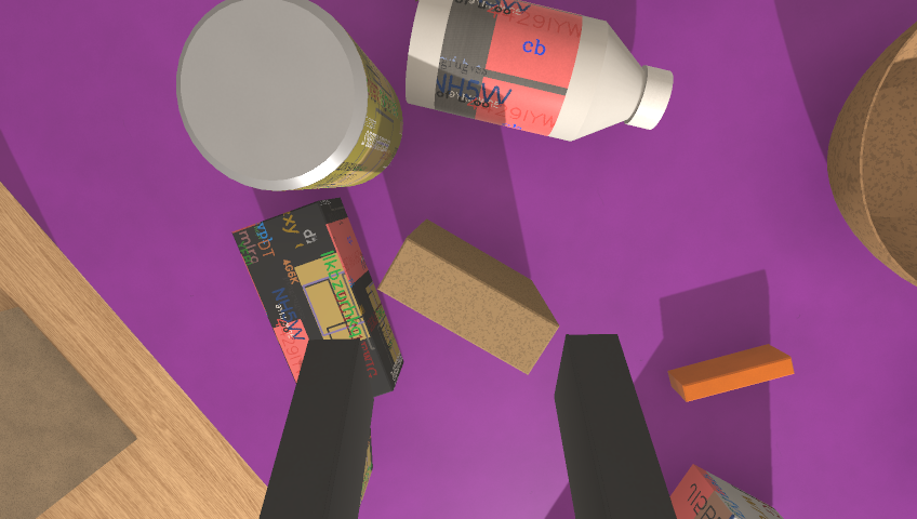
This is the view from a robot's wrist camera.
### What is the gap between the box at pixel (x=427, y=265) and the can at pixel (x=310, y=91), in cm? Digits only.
3.8

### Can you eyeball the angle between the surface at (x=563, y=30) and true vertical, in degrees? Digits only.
61

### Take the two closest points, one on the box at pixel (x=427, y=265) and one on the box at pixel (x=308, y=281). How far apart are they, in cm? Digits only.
2.5

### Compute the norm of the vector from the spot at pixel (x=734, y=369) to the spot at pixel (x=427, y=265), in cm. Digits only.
20.5

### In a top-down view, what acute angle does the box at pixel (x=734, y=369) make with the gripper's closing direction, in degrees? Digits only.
15

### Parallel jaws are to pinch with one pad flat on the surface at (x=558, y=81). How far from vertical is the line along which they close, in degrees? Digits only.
16

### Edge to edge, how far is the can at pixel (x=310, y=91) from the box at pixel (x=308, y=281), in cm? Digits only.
0.7

